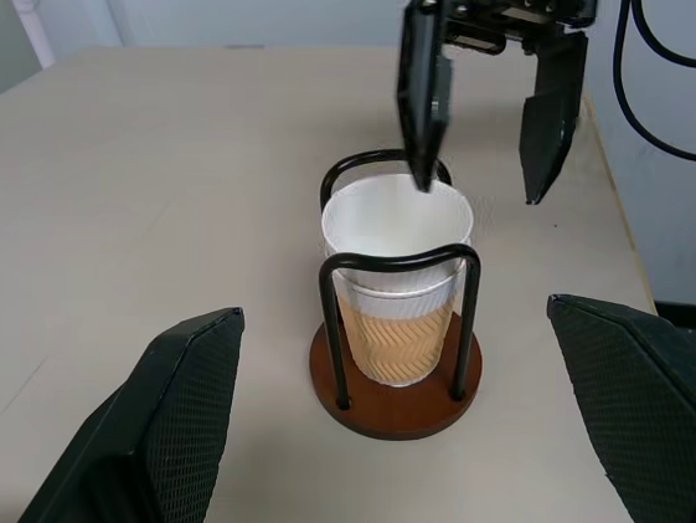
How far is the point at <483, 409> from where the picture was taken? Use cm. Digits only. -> 27.8
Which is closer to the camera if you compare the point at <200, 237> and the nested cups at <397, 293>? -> nested cups at <397, 293>
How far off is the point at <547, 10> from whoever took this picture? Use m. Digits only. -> 0.204
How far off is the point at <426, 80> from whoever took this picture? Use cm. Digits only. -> 18.7
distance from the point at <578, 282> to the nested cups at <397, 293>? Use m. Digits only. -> 0.183
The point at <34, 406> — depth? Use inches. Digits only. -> 11.5
